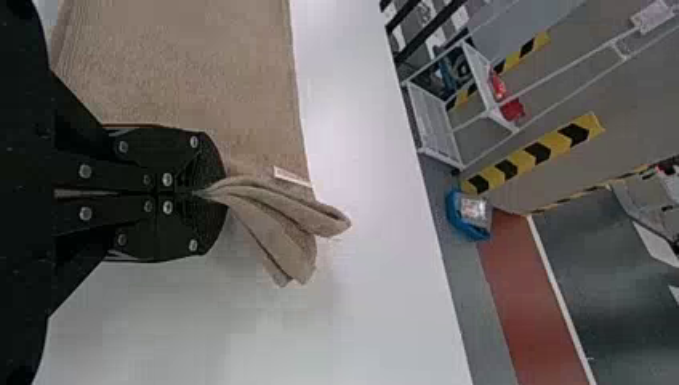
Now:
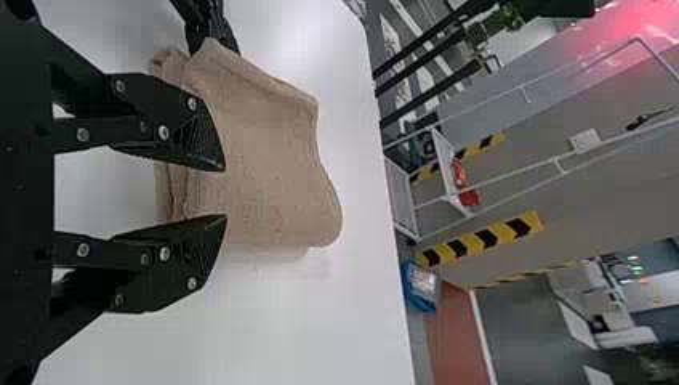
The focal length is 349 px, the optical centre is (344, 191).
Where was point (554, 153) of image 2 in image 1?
[612, 36]
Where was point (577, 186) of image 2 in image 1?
[643, 72]
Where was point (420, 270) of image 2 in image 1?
[468, 197]
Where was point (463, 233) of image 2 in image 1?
[511, 151]
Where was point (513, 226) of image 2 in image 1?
[567, 134]
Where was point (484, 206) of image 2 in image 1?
[531, 116]
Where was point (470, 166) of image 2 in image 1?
[510, 77]
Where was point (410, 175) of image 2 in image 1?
[446, 102]
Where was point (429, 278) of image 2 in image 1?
[479, 204]
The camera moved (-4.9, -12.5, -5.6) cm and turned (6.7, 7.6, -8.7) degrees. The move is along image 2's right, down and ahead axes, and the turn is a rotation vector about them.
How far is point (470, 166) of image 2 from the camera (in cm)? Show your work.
In image 1: (510, 77)
Lens distortion: small
Without the rotation = (510, 77) rotated by (-6.7, -7.6, 8.7) degrees = (464, 146)
Parallax in y = 146 - 166 = -20 px
Pixels from centre = 146 - 191 = -45 px
Depth = (focal length × move down - pixels from centre × move ahead) / parallax = (349 × (-12.5) - (-45) × (-5.6)) / (-20) = (-4362.5 - 252) / (-20) = -4614.5 / (-20) = 230.7 cm
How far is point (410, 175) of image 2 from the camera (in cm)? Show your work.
In image 1: (446, 102)
Lens distortion: small
Without the rotation = (446, 102) rotated by (-6.7, -7.6, 8.7) degrees = (405, 158)
Parallax in y = 158 - 175 = -17 px
Pixels from centre = 158 - 191 = -33 px
Depth = (focal length × move down - pixels from centre × move ahead) / parallax = (349 × (-12.5) - (-33) × (-5.6)) / (-17) = (-4362.5 - 184.8) / (-17) = -4547.3 / (-17) = 267.5 cm
